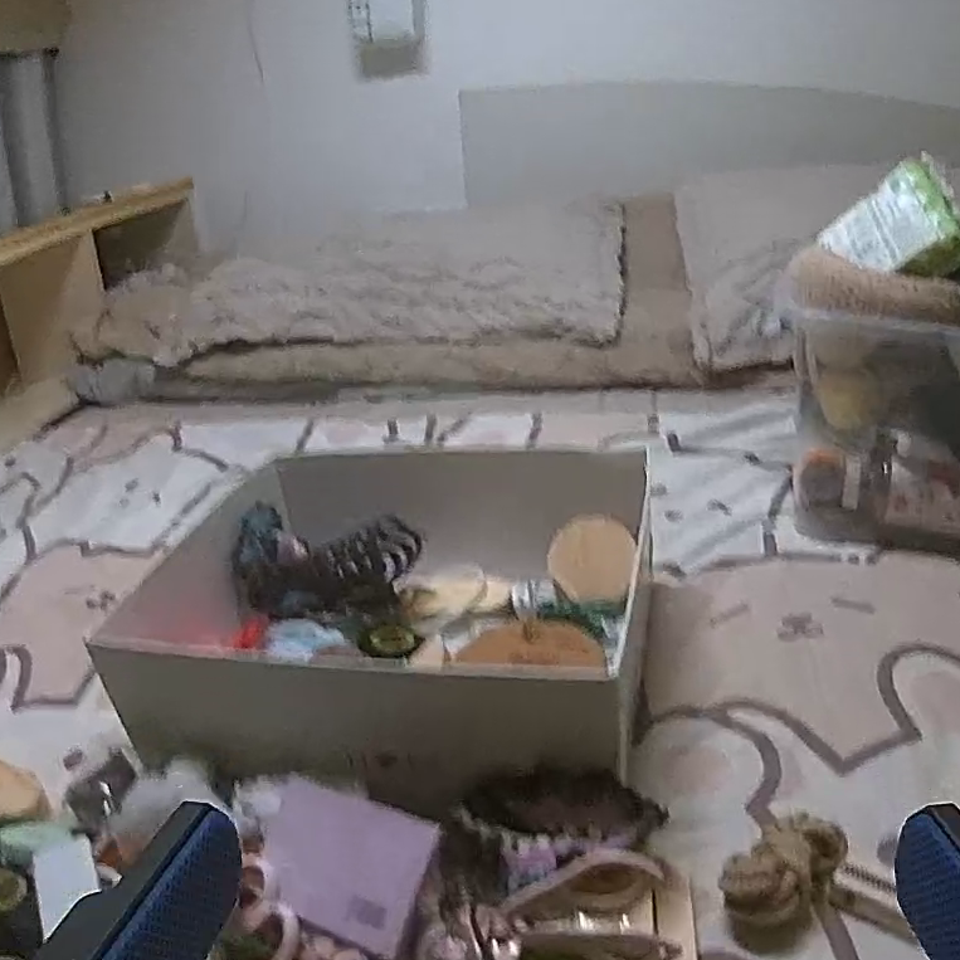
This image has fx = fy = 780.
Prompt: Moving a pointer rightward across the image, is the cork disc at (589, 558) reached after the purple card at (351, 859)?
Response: Yes.

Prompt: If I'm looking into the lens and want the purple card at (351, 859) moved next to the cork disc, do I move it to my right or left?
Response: Left.

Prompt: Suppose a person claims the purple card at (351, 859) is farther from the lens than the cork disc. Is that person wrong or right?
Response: Wrong.

